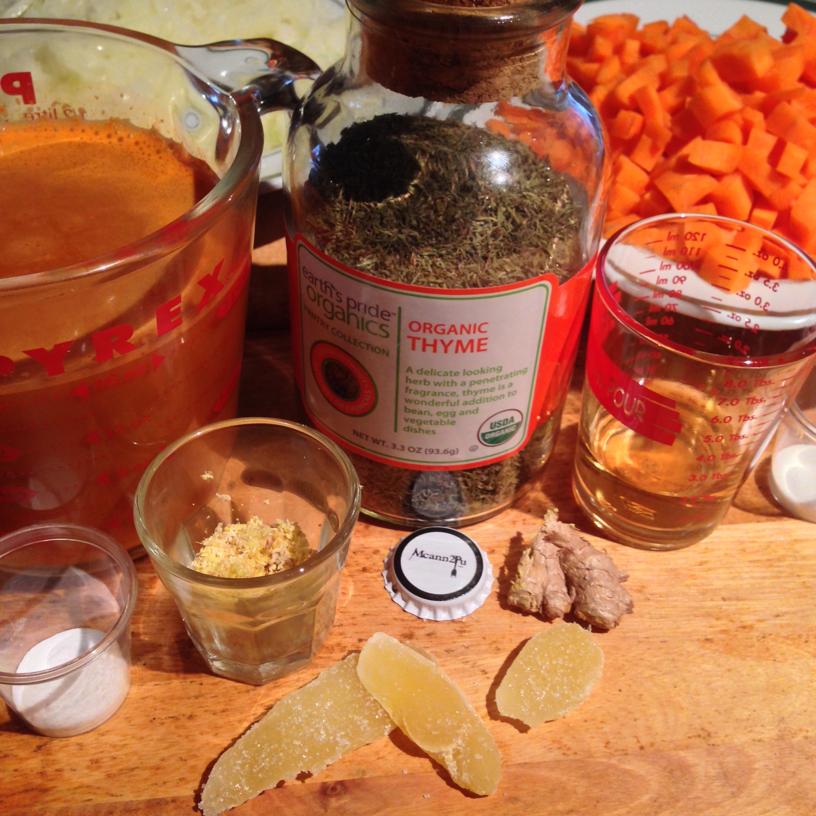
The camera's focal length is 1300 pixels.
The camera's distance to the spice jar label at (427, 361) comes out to 14 inches.
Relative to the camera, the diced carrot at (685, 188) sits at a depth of 17 inches.
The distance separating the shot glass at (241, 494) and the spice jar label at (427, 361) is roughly 3 inches.
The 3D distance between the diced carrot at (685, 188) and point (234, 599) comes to 8 inches.
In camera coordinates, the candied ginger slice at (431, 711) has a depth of 14 inches.
